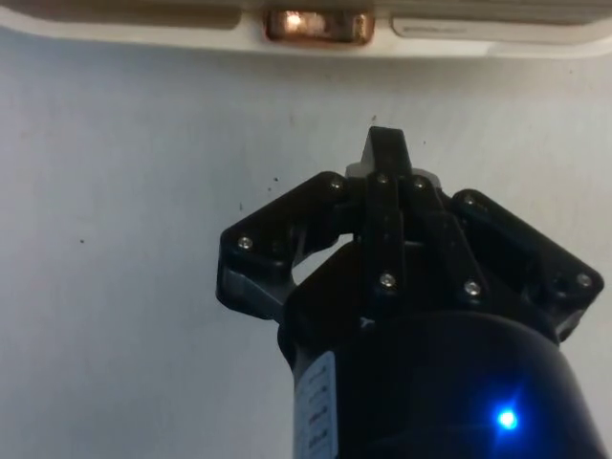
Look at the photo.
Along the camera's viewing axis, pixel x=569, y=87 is 38.9cm out.
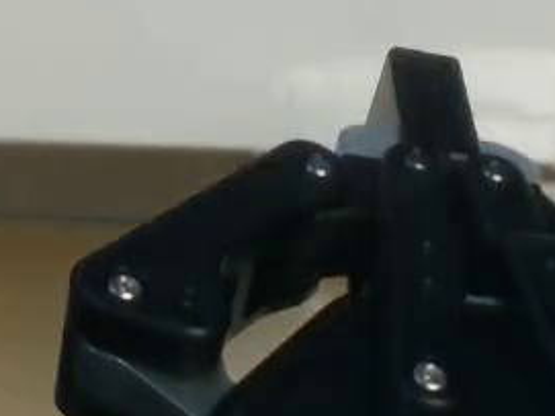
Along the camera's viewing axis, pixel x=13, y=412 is 56.7cm out.
